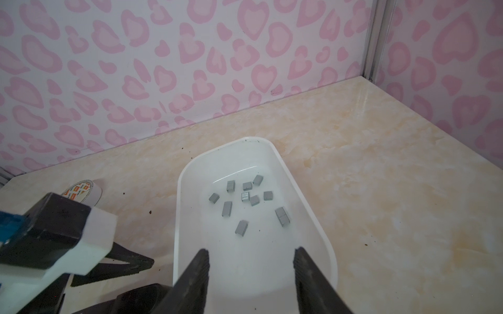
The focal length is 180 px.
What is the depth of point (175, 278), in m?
0.181
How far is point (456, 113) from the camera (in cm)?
33.6
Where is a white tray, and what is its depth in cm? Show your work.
Pixel: (252, 274)
Edge pixels: (175, 225), (320, 225)
Span in pixels = 320 - 175 = 145 px
True span ≈ 17.2 cm
Depth = focal length × true span / span in pixels = 180 × 17.2 / 145 = 21.4 cm
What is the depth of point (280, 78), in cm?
50.3
